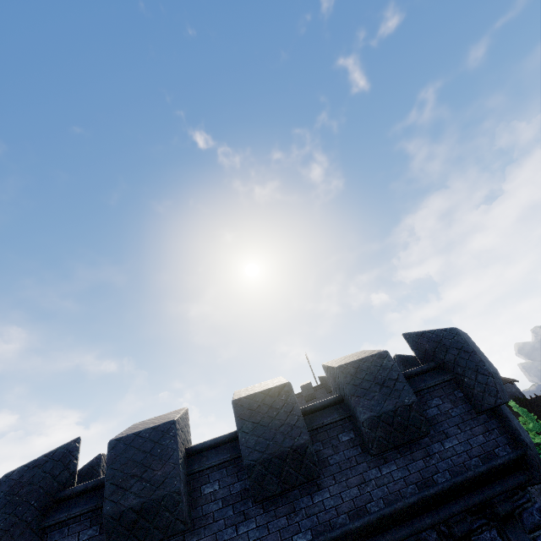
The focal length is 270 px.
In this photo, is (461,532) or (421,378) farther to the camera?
(421,378)

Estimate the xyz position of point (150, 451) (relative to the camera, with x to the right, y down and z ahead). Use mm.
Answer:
(-2376, 3577, 5336)

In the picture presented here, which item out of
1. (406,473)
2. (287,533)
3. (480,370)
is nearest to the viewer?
(287,533)

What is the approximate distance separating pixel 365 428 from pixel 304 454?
1364 mm

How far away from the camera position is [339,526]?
4992 mm

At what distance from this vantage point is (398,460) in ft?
18.3

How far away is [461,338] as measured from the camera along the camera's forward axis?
262 inches

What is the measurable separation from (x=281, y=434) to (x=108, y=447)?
3.47 meters

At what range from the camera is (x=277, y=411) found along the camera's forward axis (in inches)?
226

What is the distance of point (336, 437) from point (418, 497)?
5.64 ft

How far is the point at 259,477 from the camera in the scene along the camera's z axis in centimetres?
514

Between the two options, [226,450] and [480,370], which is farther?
[480,370]

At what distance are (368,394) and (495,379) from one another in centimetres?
304

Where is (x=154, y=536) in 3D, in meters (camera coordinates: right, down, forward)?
(-2.04, 4.66, 4.74)

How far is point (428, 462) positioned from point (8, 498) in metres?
8.10

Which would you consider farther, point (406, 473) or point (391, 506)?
point (406, 473)

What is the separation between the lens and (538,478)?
211 inches

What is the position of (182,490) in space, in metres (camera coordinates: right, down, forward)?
(-1.63, 4.07, 5.00)

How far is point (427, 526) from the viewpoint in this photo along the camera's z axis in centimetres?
502

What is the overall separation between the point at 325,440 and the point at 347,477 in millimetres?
711

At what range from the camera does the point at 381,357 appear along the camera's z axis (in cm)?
642

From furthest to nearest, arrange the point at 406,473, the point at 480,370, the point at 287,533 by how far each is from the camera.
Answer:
the point at 480,370, the point at 406,473, the point at 287,533

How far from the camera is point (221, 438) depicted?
5.92 metres
